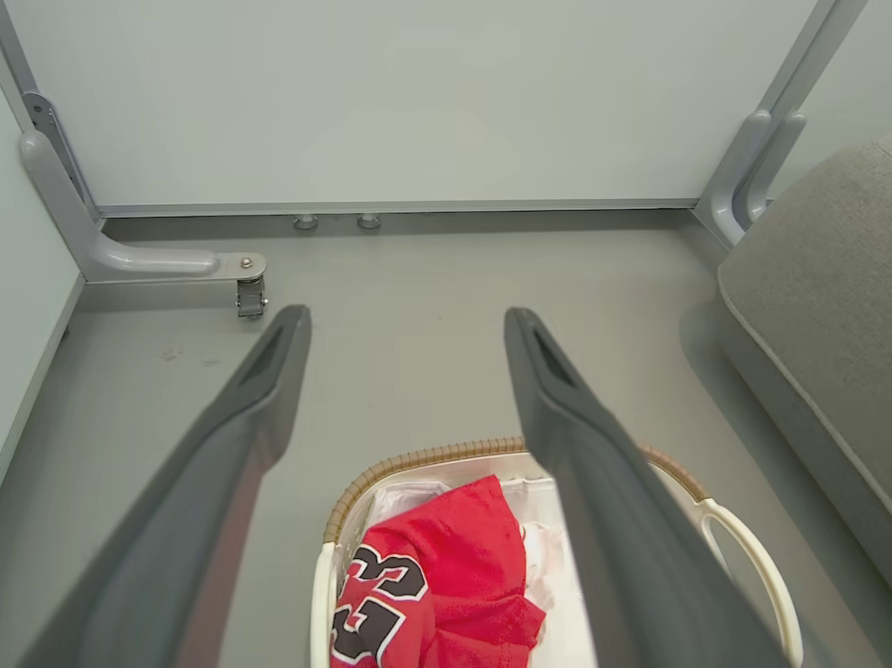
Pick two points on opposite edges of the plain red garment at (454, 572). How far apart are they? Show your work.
True size ≈ 13.0 cm
Endpoints: (347, 572), (525, 572)
Apparent size = 525 - 347 = 178 px
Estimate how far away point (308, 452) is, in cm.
51.7
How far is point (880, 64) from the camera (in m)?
0.656
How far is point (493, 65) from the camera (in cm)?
58.8
